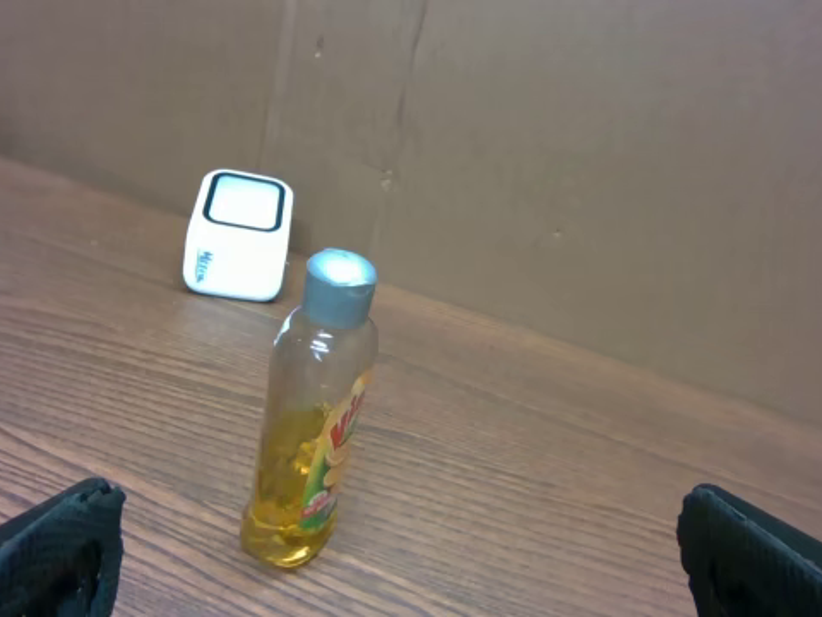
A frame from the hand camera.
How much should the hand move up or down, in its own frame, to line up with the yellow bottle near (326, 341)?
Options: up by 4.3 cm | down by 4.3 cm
down by 4.3 cm
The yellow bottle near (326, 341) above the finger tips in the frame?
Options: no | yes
yes
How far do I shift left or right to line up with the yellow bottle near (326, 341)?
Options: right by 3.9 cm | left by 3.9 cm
left by 3.9 cm
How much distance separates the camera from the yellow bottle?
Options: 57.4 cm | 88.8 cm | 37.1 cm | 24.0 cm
24.0 cm
